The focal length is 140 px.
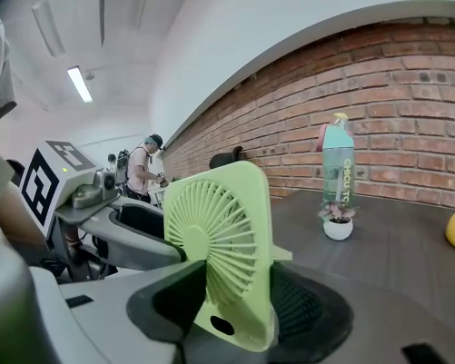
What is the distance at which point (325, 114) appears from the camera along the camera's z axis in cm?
48.0

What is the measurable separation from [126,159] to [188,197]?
190.8 centimetres

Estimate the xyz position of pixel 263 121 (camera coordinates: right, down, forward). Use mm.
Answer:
(206, -360, 763)

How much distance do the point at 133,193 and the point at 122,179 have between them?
0.219 meters

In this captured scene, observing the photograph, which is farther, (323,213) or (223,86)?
(223,86)

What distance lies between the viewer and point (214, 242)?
3.81 inches

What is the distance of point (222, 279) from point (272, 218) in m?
0.344

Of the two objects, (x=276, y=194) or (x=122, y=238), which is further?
(x=276, y=194)

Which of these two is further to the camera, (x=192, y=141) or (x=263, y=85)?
(x=192, y=141)

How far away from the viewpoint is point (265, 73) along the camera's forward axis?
67.2 centimetres

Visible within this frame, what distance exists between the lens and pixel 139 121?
11.580 ft

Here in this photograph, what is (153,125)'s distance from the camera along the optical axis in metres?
3.050

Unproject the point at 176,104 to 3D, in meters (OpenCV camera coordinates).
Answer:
(-0.611, -0.923, 1.523)

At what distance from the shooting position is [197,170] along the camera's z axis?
172.0cm

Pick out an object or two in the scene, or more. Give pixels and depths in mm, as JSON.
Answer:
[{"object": "fan", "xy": [219, 241], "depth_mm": 95}]

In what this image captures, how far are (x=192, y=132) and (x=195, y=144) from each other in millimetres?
166

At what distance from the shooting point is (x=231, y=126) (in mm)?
1005

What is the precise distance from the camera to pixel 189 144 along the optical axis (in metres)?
1.765
